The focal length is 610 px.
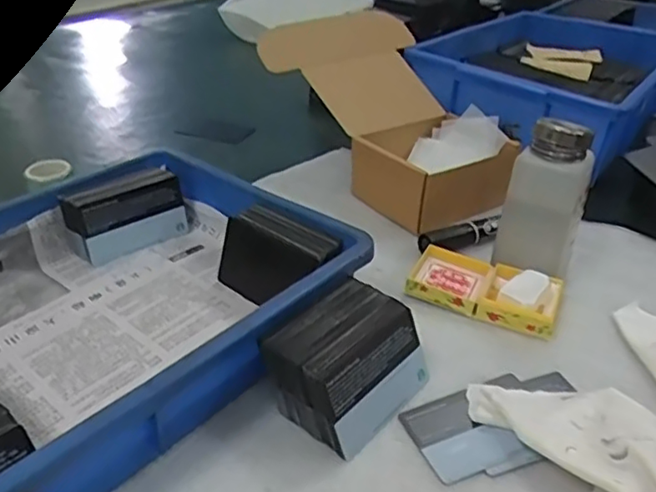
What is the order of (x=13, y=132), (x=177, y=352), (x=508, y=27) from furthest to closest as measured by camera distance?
(x=13, y=132) → (x=508, y=27) → (x=177, y=352)

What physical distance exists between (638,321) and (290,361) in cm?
26.1

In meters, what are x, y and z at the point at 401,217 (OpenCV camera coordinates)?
(0.066, -0.026, 0.543)

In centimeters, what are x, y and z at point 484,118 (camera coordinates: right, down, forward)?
(14.9, -12.1, 58.2)

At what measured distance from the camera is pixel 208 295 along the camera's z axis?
1.486 feet

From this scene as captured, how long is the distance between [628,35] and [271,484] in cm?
76.1

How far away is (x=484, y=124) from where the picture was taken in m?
0.581

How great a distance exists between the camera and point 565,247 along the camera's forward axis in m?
0.462

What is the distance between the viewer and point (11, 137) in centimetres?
152.2

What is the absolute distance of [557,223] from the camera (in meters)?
0.455

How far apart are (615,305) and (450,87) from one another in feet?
0.962

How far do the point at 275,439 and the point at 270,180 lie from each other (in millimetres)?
333

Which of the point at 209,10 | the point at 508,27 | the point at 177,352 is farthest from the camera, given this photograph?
the point at 209,10

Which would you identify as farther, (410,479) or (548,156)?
(548,156)

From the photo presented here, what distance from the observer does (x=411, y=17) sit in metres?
0.846

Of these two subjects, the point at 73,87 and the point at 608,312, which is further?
the point at 73,87

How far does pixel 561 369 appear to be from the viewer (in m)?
0.397

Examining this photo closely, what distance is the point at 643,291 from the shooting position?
1.541ft

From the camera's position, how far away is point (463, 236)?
521mm

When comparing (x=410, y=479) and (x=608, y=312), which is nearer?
(x=410, y=479)

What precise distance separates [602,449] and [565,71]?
23.06 inches

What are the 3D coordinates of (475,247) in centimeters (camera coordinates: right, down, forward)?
(12.5, 0.1, 51.9)

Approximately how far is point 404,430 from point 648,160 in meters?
0.365
